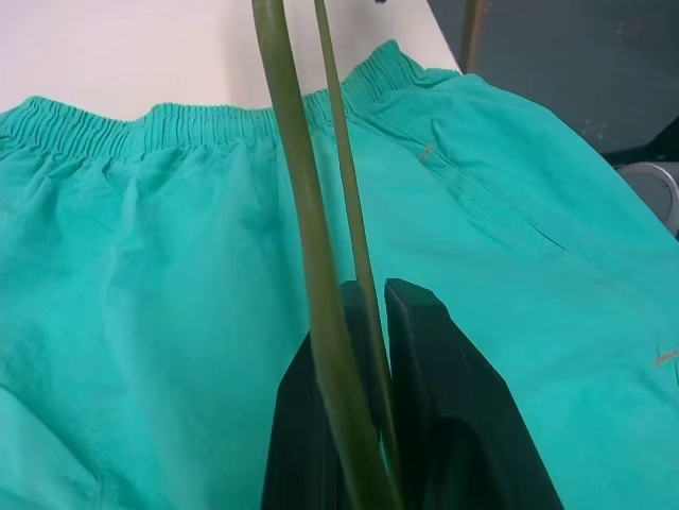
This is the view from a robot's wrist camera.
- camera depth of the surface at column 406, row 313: 8 cm
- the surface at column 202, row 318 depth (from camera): 16 cm
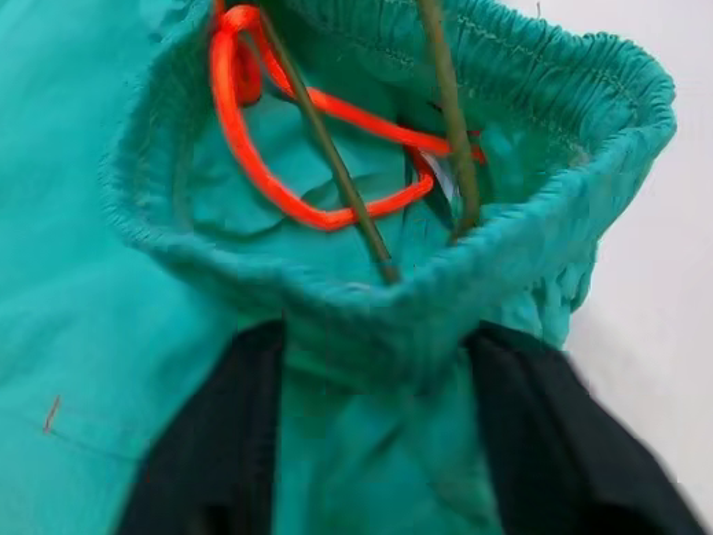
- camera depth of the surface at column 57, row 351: 12 cm
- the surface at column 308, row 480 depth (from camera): 10 cm
